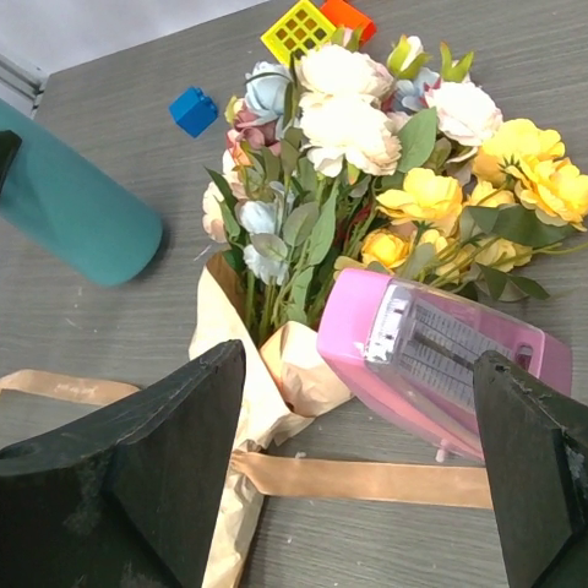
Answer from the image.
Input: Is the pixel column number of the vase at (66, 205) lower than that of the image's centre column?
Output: Yes
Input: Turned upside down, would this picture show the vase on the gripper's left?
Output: No
